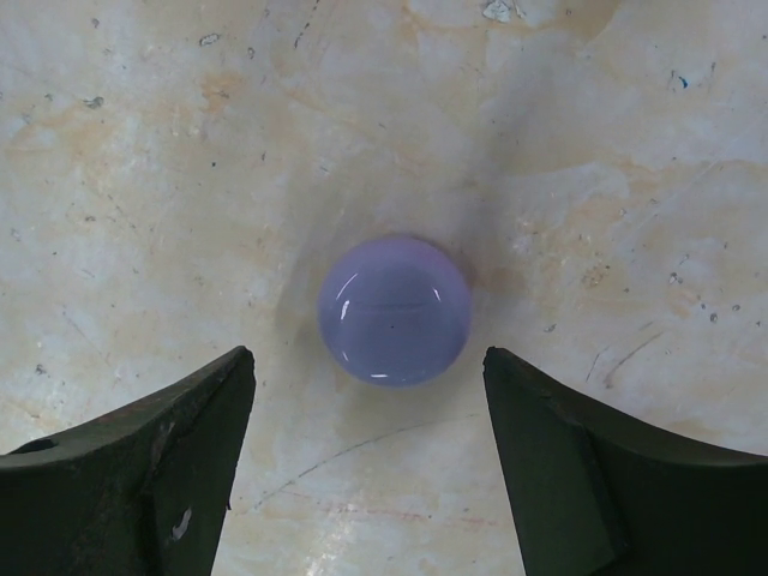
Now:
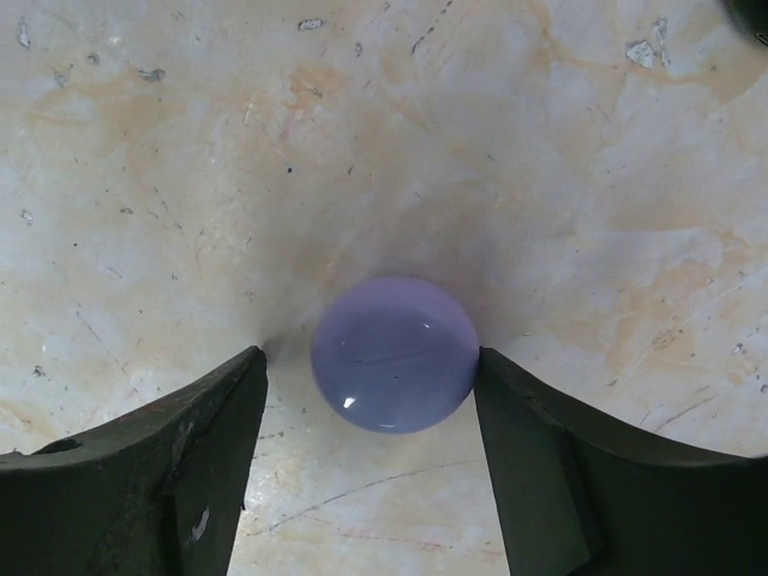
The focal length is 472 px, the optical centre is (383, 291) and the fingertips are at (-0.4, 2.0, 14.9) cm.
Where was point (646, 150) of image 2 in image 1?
[524, 96]
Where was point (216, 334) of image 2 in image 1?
[177, 319]
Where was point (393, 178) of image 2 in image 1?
[300, 157]
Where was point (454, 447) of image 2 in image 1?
[410, 409]
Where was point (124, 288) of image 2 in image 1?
[97, 286]
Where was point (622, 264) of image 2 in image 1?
[529, 207]
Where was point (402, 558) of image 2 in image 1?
[385, 531]
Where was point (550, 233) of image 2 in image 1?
[452, 186]
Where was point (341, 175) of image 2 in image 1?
[256, 162]
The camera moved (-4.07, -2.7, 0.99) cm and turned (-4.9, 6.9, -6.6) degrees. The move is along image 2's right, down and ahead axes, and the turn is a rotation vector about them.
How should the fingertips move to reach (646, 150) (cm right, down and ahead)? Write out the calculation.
In image 1: (524, 96)
Lens distortion: small
Without the rotation = (524, 96) rotated by (4.9, -6.9, 6.6) degrees = (492, 69)
Disparity in x = 492 - 646 = -154 px
Pixels from centre = 492 - 383 = 109 px
Depth = (focal length * move right - pixels from centre * move ahead) / disparity = (472 * (-4.07) - 109 * 0.99) / (-154) = (-1921.04 - 107.91) / (-154) = -2028.95 / (-154) = 13.2 cm
Right of the camera = (x - centre x) * depth / focal length = (646 - 383) * 13.2 / 472 = 7.4 cm
Down from the camera = (y - centre y) * depth / focal length = (150 - 291) * 13.2 / 472 = -3.9 cm
From the fingertips = (right, down, depth) - fingertips = (7.4, -3.9, 13.2) - (-0.4, 2.0, 14.9) = (7.8, -5.9, -1.7) cm
Would closing now pinch that exact spot? no
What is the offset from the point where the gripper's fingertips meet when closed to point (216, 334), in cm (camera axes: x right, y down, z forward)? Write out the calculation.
In image 1: (177, 319)
Lens distortion: small
Without the rotation = (177, 319) rotated by (4.9, -6.9, 6.6) degrees = (105, 250)
Disparity in x = 105 - 216 = -111 px
Pixels from centre = 105 - 383 = -278 px
Depth = (focal length * move right - pixels from centre * move ahead) / disparity = (472 * (-4.07) - (-278) * 0.99) / (-111) = (-1921.04 - (-275.22)) / (-111) = -1645.82 / (-111) = 14.8 cm
Right of the camera = (x - centre x) * depth / focal length = (216 - 383) * 14.8 / 472 = -5.2 cm
Down from the camera = (y - centre y) * depth / focal length = (334 - 291) * 14.8 / 472 = 1.3 cm
From the fingertips = (right, down, depth) - fingertips = (-5.2, 1.3, 14.8) - (-0.4, 2.0, 14.9) = (-4.8, -0.7, -0.1) cm
Would closing now pinch that exact spot? maybe
